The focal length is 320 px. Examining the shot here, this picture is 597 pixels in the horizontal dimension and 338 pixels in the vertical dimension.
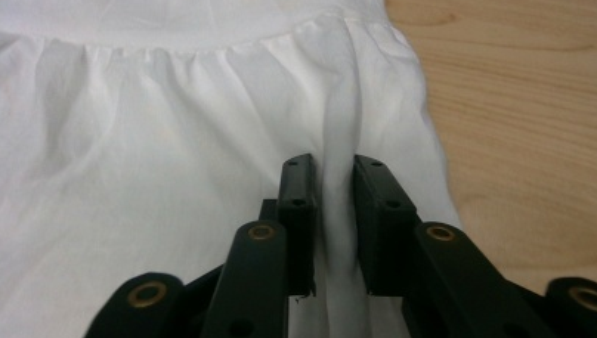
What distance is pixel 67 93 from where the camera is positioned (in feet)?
0.457

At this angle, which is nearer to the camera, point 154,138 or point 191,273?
point 191,273

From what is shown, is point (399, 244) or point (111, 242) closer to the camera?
point (399, 244)

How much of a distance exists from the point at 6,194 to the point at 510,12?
236 mm

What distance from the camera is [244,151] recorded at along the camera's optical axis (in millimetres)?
120

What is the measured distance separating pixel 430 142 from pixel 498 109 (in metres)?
0.043

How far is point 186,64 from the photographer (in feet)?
0.491

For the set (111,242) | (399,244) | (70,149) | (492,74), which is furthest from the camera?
(492,74)

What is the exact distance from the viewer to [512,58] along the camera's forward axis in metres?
0.151

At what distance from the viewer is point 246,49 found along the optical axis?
0.153m

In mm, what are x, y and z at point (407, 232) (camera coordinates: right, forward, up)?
(26, 75, -15)

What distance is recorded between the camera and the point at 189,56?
0.503 ft

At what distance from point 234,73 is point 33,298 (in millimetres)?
107

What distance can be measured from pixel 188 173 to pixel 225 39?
3.15 inches

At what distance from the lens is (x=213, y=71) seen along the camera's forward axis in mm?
146

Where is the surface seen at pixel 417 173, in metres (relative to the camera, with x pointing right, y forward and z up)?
(0.040, 0.107, -0.001)

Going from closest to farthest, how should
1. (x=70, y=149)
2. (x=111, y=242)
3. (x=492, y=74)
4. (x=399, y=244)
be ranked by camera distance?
(x=399, y=244) → (x=111, y=242) → (x=70, y=149) → (x=492, y=74)

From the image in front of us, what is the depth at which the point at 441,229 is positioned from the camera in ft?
0.240

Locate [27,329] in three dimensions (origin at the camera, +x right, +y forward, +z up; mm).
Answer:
(-75, 88, -45)

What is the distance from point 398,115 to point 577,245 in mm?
77

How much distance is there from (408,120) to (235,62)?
0.266 ft

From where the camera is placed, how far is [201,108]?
13.2 centimetres

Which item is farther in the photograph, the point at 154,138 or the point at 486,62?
the point at 486,62
